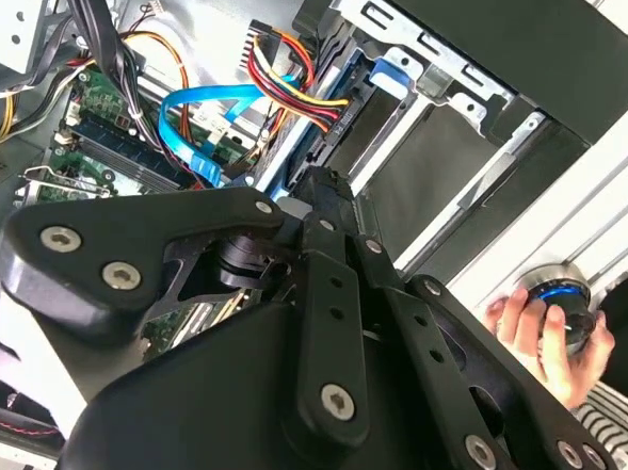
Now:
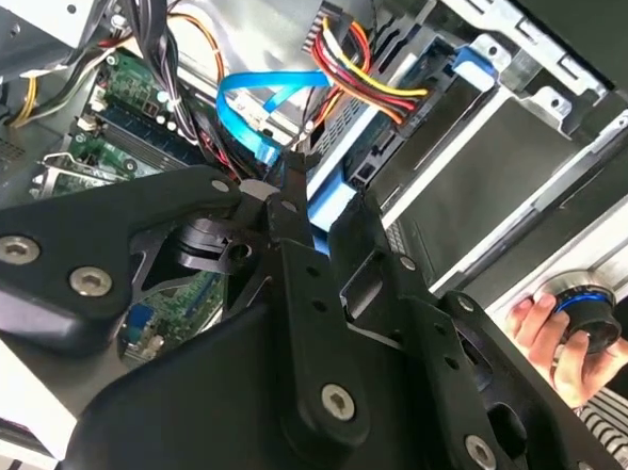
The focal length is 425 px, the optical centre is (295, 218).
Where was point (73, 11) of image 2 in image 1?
[17, 41]
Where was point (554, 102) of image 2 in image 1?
[470, 107]
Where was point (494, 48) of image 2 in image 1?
[405, 59]
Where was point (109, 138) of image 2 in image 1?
[85, 150]
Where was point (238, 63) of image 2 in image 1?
[205, 75]
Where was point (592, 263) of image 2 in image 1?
[565, 257]
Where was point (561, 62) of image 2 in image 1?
[465, 70]
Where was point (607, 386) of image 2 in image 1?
[601, 380]
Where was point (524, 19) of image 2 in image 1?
[424, 33]
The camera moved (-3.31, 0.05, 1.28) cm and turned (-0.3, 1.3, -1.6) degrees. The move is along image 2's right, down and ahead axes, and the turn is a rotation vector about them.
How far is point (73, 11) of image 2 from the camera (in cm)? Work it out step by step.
In image 1: (17, 41)
Lens distortion: small
Without the rotation = (17, 41) rotated by (0.3, -1.3, 1.6) degrees = (8, 28)
Disparity in x = 8 - 73 = -65 px
Pixels from centre = 8 - 295 = -287 px
Depth = (focal length × move right - pixels from centre × move ahead) / disparity = (425 × (-3.31) - (-287) × 1.28) / (-65) = (-1406.75 - (-367.36)) / (-65) = -1039.39 / (-65) = 16.0 cm
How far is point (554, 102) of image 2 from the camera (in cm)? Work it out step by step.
In image 1: (470, 107)
Lens distortion: small
Without the rotation = (470, 107) rotated by (0.3, -1.3, 1.6) degrees = (462, 110)
Disparity in x = 462 - 554 = -92 px
Pixels from centre = 462 - 295 = 167 px
Depth = (focal length × move right - pixels from centre × move ahead) / disparity = (425 × (-3.31) - 167 × 1.28) / (-92) = (-1406.75 - 213.76) / (-92) = -1620.51 / (-92) = 17.6 cm
